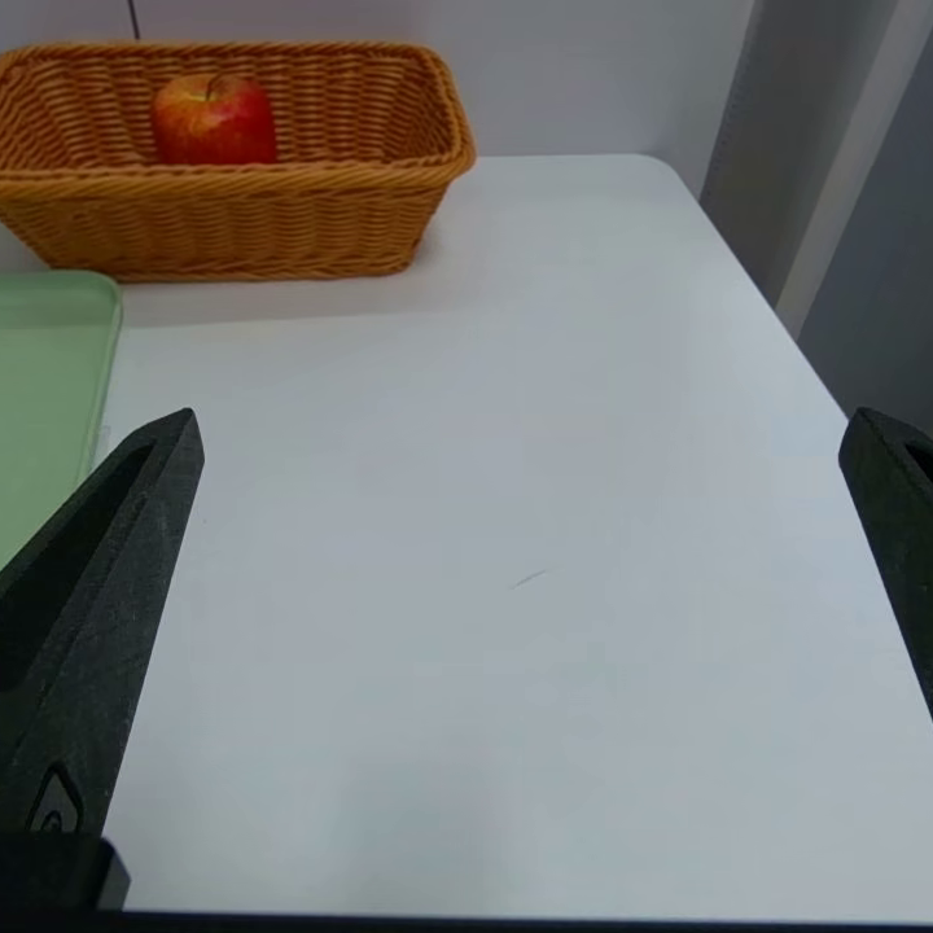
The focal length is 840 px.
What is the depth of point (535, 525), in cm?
40.2
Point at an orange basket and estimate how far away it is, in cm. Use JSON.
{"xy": [320, 215], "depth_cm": 48.3}
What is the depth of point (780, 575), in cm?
38.7
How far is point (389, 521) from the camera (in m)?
0.399
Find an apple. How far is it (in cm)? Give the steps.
Position in the image: (211, 108)
Endpoints: (152, 119), (272, 119)
Size in pixels = 272 - 152 = 120 px
True size ≈ 7.3 cm
Depth = focal length · true size / size in pixels = 840 · 7.3 / 120 = 51.1 cm
